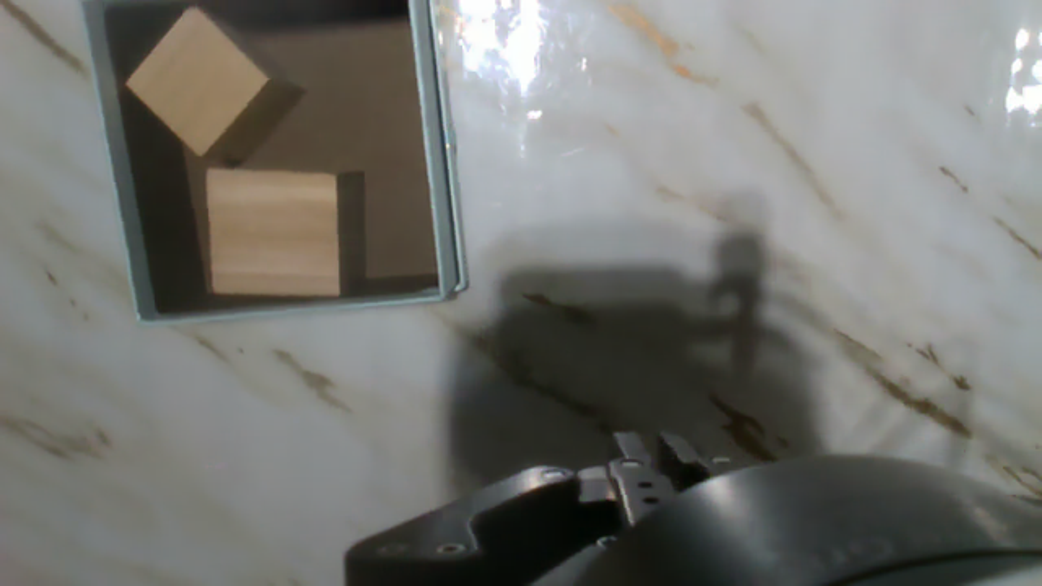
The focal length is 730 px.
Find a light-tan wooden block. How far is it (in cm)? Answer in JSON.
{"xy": [218, 96], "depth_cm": 34.5}
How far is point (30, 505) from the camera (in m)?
0.44
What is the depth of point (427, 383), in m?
0.43
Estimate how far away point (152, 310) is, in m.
0.35
